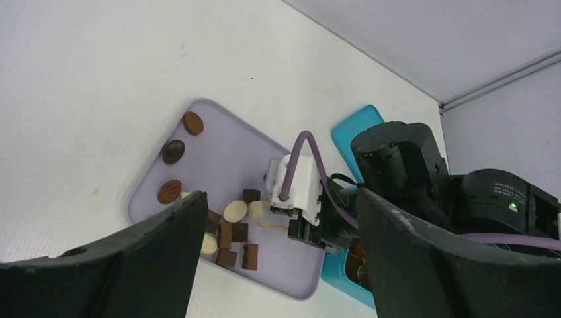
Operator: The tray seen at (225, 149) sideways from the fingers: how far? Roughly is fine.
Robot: Measured left/right from the fingertips, the tray seen at (225, 149) sits 89 mm to the left.
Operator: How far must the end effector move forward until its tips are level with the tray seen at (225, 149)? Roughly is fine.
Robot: The tray seen at (225, 149) lies ahead of the gripper tips, along the gripper axis, by 214 mm.
